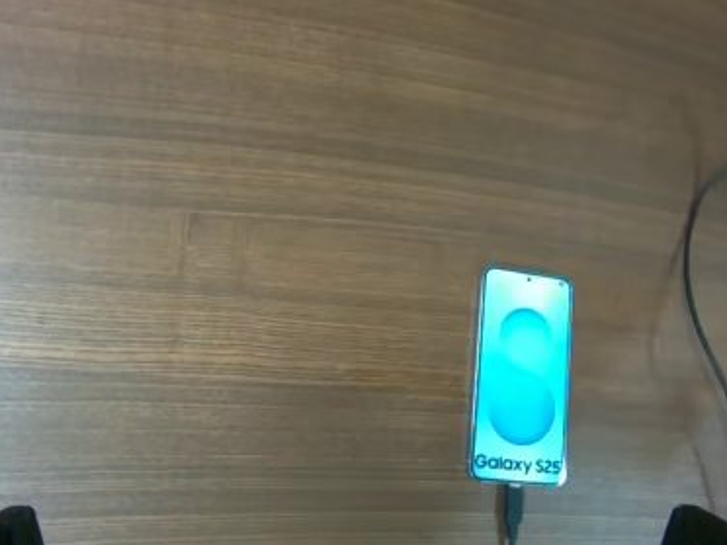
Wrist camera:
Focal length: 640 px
(1) In the real world, how long is the phone?
A. 11.6 inches B. 24.0 inches C. 5.6 inches
Solution: C
(2) Can you tell how far the phone is from the camera?
A. 58.2 inches B. 108.1 inches C. 31.4 inches D. 16.9 inches
Solution: D
